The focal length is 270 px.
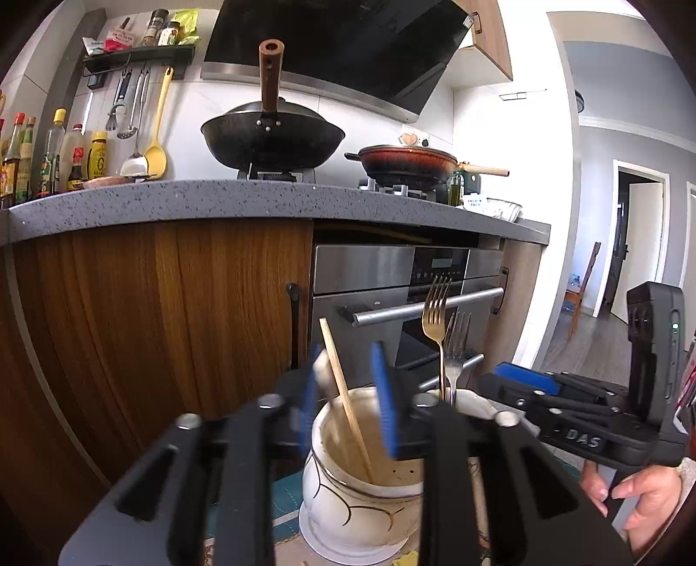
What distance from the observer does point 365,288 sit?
448 mm

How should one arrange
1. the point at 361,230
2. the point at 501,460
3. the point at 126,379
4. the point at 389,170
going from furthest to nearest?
the point at 389,170 → the point at 361,230 → the point at 126,379 → the point at 501,460

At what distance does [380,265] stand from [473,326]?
0.412 m

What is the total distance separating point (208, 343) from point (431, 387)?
19.53 inches

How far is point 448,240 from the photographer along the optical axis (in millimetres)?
589

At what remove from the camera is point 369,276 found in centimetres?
44.6

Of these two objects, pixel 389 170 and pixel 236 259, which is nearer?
pixel 236 259

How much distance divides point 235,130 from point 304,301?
374 mm

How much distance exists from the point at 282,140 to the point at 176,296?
0.369 m

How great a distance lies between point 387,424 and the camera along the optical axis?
0.264 feet

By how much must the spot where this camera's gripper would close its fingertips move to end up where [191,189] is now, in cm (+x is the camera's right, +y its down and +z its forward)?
(-16.6, -13.9, 11.3)

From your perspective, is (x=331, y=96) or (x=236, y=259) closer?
(x=236, y=259)

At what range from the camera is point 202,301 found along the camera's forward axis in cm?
31.2

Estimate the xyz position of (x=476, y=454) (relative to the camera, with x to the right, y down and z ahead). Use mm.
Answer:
(43, 55, 67)

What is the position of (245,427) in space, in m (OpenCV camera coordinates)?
(-0.031, 0.044, 0.070)

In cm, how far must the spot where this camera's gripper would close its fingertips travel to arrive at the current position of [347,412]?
4.1

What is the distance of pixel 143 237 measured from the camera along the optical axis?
248 mm

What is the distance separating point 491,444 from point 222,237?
1.082ft

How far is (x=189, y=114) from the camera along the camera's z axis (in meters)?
0.617

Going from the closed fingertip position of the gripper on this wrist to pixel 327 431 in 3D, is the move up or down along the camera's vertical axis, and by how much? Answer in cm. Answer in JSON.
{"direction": "down", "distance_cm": 4.5}

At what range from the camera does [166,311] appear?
0.288 m

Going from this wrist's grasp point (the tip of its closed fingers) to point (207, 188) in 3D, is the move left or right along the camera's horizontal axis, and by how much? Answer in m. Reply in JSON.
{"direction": "left", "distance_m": 0.150}

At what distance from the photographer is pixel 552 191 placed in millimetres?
817

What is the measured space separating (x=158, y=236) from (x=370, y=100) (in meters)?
0.952

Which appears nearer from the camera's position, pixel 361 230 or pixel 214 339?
pixel 214 339

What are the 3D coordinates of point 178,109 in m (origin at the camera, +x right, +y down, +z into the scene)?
(-0.528, -0.558, 0.590)

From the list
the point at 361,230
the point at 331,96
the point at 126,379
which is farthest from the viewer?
the point at 331,96
